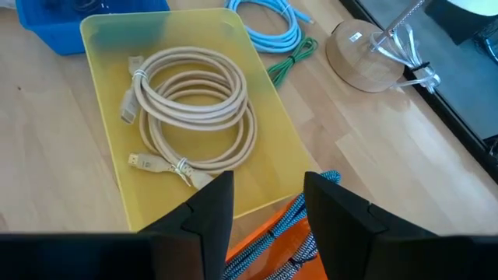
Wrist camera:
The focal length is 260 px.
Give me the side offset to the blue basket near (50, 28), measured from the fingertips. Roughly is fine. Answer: Left by 22 cm
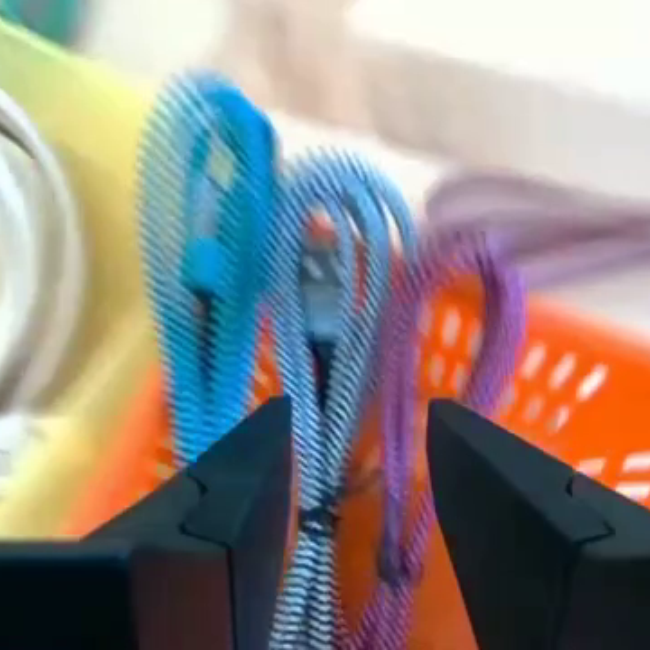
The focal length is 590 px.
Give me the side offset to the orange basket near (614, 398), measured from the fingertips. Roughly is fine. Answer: Right by 6 cm
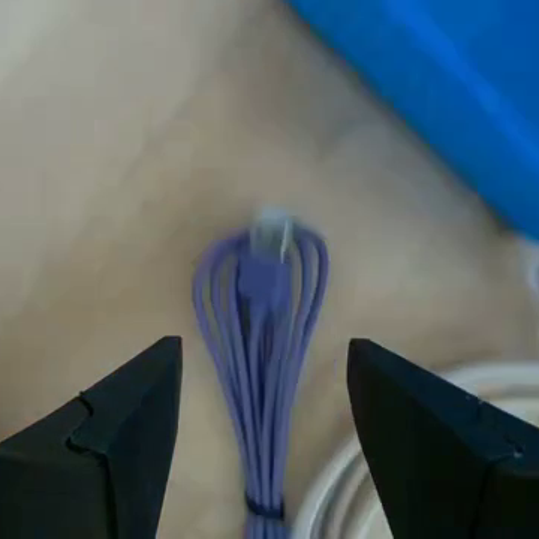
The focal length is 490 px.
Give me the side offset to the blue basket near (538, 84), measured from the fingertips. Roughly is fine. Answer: Right by 10 cm
